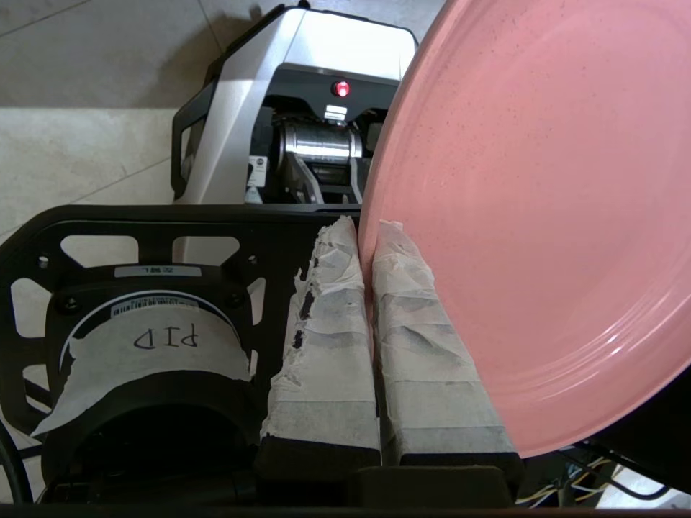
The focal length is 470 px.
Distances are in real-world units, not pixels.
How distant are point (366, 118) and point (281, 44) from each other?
0.742 ft

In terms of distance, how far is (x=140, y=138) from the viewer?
1002mm

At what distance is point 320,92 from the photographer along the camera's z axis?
853 mm

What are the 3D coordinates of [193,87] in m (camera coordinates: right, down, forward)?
(-0.330, -0.371, 0.996)

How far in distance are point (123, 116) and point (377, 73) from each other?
0.541 m

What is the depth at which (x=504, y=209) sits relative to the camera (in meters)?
0.175

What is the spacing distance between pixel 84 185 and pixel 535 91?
106.2 centimetres

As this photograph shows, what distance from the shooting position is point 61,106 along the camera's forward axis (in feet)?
3.010

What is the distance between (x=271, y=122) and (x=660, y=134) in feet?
2.522

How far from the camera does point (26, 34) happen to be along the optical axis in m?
0.844

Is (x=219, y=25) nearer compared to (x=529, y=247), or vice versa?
(x=529, y=247)

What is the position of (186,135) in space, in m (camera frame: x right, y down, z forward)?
(-0.286, -0.222, 0.828)

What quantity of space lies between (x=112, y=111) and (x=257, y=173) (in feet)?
1.148

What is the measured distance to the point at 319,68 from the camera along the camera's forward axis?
832 millimetres

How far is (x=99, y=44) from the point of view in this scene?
89.6cm

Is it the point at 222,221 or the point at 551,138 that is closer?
the point at 551,138

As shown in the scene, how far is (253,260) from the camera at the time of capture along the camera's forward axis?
0.263 metres

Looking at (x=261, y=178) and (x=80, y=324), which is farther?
(x=261, y=178)

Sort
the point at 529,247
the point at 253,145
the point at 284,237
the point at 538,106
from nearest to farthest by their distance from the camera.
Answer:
the point at 538,106 → the point at 529,247 → the point at 284,237 → the point at 253,145

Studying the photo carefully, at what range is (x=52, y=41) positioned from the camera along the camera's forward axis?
0.864 meters

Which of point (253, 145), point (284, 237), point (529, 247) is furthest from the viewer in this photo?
point (253, 145)

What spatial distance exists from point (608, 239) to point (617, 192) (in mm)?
20

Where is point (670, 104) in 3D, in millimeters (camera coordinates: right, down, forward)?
(124, -59, 184)
